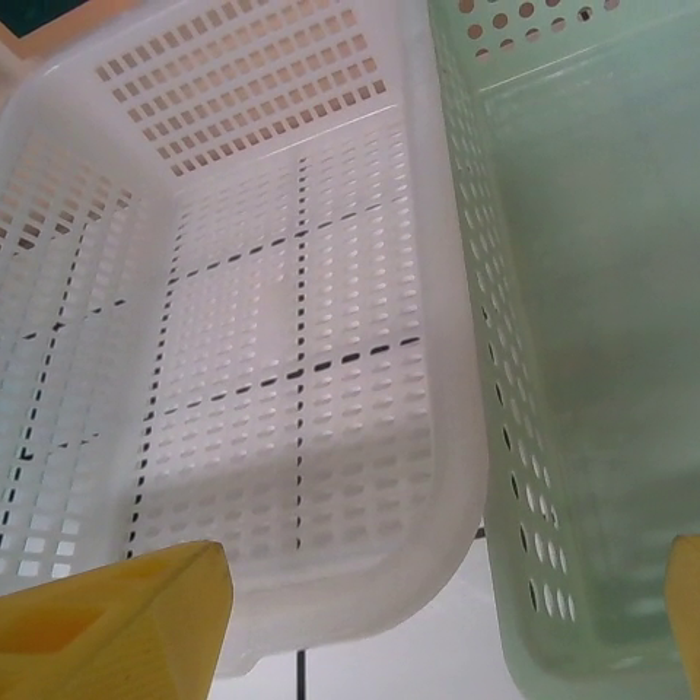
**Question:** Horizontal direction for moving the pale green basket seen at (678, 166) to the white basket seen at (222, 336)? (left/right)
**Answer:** left

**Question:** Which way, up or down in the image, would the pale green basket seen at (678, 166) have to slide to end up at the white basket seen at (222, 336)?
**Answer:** down

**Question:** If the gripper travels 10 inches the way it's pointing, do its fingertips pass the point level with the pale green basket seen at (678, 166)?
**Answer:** yep

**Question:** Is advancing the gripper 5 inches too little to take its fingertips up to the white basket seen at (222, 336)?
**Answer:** yep

